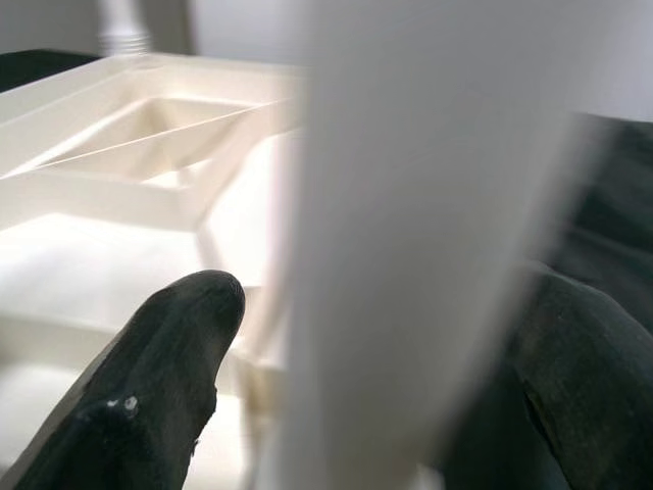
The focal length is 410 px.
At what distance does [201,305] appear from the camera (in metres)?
0.08

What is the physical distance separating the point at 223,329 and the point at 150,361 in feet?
0.07

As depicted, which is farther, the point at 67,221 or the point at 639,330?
the point at 67,221

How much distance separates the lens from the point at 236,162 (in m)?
0.30

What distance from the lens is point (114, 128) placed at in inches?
13.02

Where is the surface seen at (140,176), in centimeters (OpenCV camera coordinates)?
(-12.5, -4.3, 27.8)

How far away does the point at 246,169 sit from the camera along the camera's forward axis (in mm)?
299

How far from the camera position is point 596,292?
0.246 feet

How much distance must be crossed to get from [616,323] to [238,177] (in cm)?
25.3

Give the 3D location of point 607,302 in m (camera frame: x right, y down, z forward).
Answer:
(0.049, 0.011, 0.072)

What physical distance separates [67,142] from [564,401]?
13.27 inches

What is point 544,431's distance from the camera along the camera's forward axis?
0.07m

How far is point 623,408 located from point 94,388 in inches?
3.05

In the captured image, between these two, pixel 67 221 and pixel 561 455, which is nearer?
pixel 561 455

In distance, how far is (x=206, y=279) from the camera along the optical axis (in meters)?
0.08

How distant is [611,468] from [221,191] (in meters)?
0.25

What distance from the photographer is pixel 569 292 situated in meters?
0.07

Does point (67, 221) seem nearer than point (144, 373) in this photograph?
No

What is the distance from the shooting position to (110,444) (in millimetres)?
56

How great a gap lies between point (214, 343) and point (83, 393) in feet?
0.08

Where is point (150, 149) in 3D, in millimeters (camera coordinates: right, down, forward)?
(-126, -65, 298)
